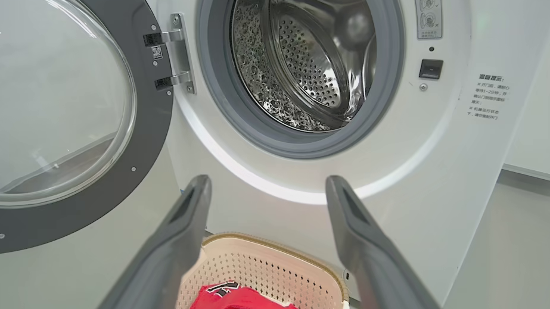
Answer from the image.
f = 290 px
1. In terms of distance from the camera, by what margin does the surface at (398, 208) exceed the surface at (516, 91)? Reply in plain English.
4.8 inches, approximately.
2. Distance from camera: which is greater, the surface at (17, 66) or the surface at (123, 158)? Reply in plain English.
I think the surface at (123, 158).
3. Please report the distance between the lens and the surface at (204, 35). Reply in plain English.
About 18.1 inches.
4. Is the surface at (162, 81) further back in the scene than the surface at (66, 187)?
Yep.
